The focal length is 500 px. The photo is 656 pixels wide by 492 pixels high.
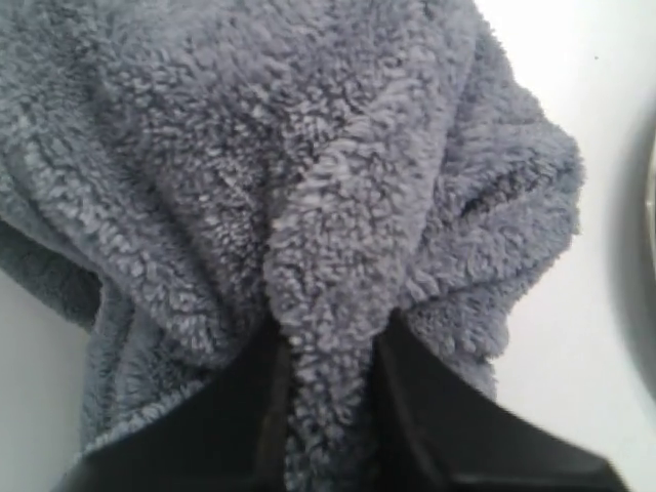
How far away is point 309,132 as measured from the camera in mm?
109

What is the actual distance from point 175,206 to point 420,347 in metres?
0.059

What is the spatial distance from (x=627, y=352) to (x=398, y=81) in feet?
0.587

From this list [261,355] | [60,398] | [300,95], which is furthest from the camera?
[60,398]

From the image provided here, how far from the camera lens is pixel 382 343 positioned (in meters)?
0.093

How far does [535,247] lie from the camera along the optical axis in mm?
124

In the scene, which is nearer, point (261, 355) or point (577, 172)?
point (261, 355)

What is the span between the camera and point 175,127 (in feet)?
0.350

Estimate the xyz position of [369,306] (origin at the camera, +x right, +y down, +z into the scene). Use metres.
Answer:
(0.009, 0.018, 0.107)

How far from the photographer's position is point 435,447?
5.9 centimetres

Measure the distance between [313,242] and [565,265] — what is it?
6.47 inches

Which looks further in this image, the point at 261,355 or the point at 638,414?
the point at 638,414

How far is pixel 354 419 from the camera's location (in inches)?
4.00

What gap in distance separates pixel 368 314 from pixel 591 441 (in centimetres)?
16.6

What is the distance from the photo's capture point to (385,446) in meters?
0.081

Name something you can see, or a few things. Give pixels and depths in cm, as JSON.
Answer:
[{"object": "towel", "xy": [329, 277], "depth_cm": 10.3}]

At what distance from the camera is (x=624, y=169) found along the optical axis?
0.782 feet

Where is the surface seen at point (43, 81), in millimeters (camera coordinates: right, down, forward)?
(-62, -31, 111)
